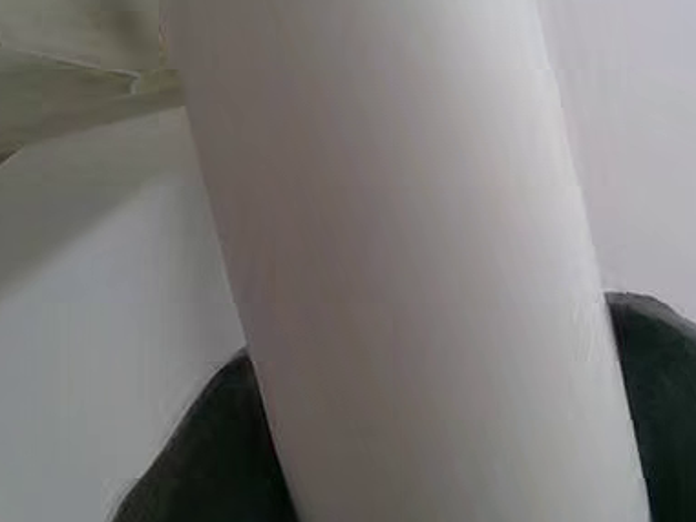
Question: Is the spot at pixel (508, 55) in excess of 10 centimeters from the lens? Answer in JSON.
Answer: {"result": false}

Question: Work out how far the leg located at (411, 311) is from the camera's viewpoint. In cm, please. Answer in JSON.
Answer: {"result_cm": 6}

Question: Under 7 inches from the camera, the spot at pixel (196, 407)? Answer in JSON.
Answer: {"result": true}

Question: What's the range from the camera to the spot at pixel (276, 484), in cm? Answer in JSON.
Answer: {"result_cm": 7}

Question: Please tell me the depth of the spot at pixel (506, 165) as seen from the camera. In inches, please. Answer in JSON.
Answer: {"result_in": 2}

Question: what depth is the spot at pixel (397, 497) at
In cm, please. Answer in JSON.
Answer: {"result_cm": 6}

